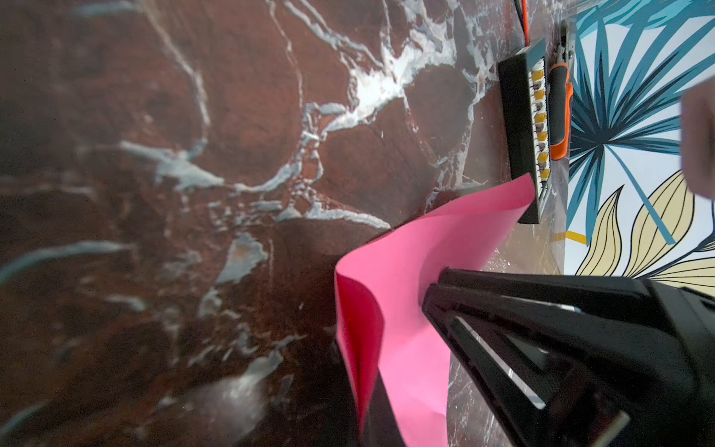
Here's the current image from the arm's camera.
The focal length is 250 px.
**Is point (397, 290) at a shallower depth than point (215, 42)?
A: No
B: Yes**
A: No

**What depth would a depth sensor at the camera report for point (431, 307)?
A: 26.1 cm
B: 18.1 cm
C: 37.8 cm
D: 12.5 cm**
D: 12.5 cm

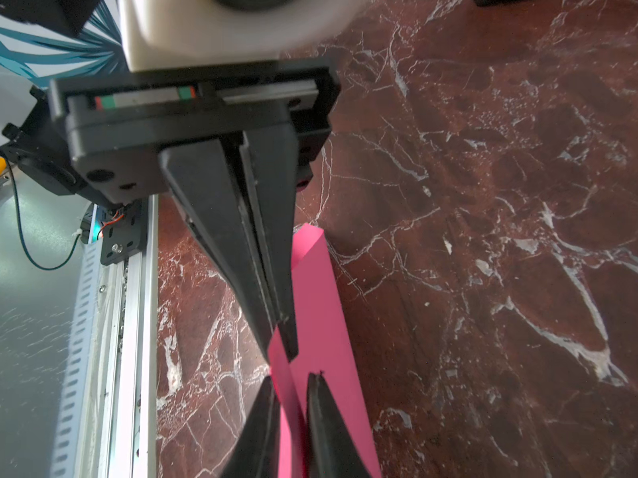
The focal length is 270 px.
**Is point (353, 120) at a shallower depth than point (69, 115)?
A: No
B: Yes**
A: No

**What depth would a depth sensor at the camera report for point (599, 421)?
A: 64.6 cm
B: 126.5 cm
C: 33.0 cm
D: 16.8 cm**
D: 16.8 cm

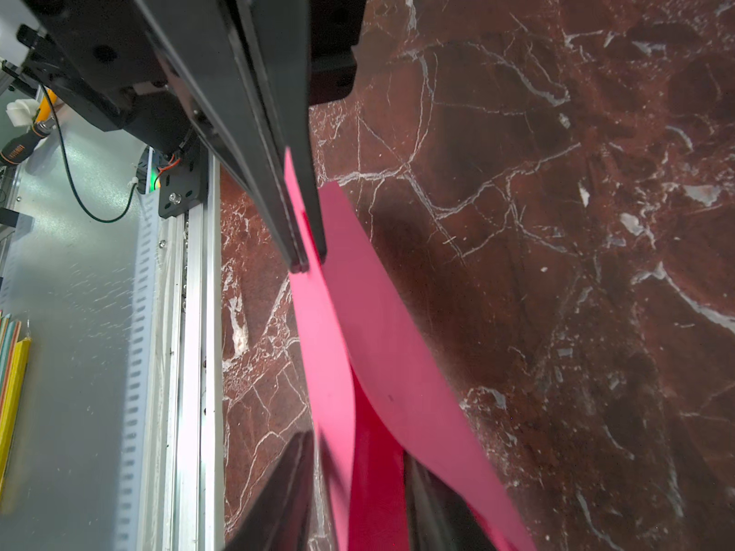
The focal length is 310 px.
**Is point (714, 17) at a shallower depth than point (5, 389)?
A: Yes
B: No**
A: Yes

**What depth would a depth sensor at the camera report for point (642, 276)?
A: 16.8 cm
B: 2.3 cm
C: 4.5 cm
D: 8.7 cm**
A: 16.8 cm

